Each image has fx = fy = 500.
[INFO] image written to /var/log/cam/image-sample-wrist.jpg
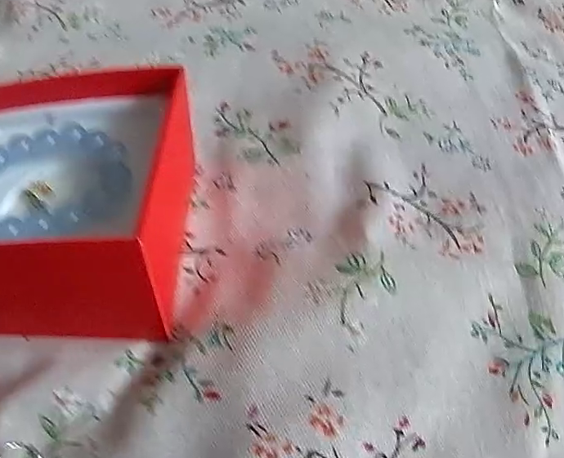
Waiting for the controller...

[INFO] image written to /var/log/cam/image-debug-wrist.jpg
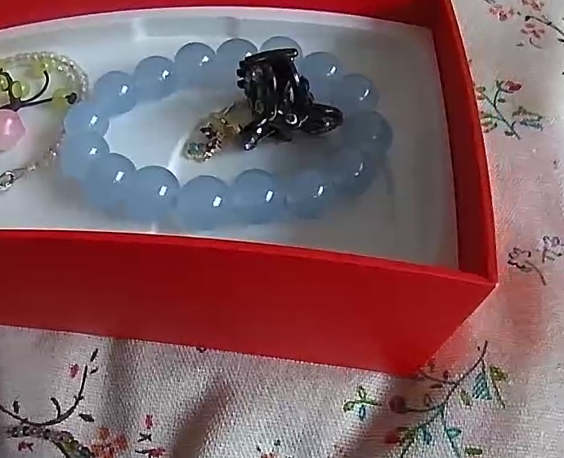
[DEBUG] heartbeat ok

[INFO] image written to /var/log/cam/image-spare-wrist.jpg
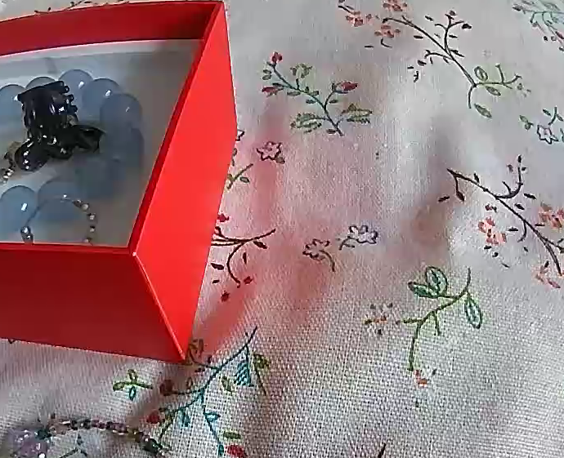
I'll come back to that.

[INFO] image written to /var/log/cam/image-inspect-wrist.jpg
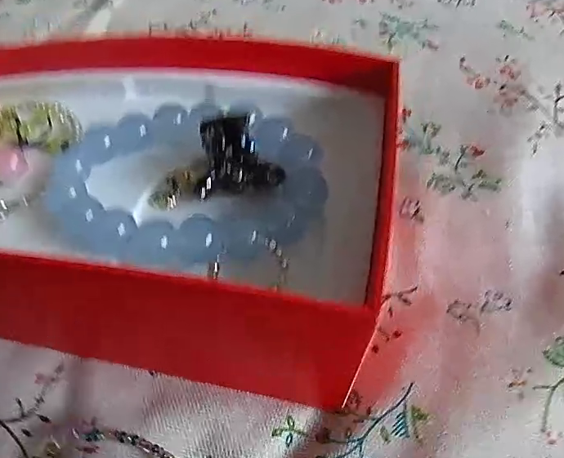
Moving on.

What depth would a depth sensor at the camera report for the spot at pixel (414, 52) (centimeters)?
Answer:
23.0 centimeters
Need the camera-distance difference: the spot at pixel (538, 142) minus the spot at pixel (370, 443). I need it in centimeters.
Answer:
7.2 centimeters
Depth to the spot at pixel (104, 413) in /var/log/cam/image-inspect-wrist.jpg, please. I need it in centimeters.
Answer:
13.4 centimeters
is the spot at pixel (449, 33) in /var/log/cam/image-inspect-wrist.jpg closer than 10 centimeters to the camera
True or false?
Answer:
false
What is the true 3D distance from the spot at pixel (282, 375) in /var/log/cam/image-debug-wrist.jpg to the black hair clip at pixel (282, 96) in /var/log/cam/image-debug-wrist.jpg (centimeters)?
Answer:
6.9 centimeters
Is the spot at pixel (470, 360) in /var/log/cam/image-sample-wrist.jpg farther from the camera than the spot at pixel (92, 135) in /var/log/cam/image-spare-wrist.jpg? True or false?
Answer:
true
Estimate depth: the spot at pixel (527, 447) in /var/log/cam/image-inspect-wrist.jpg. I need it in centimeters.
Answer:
12.3 centimeters
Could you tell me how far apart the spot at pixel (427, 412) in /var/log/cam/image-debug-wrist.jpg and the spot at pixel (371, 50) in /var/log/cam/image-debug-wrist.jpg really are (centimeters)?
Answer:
9.6 centimeters
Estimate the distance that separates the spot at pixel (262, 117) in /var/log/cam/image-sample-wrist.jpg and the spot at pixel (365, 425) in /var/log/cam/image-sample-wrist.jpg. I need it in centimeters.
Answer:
15.6 centimeters
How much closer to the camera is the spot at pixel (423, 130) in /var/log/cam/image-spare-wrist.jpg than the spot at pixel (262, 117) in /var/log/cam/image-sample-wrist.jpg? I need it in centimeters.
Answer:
7.0 centimeters
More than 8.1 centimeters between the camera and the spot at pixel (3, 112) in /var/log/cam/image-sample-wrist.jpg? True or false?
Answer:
true
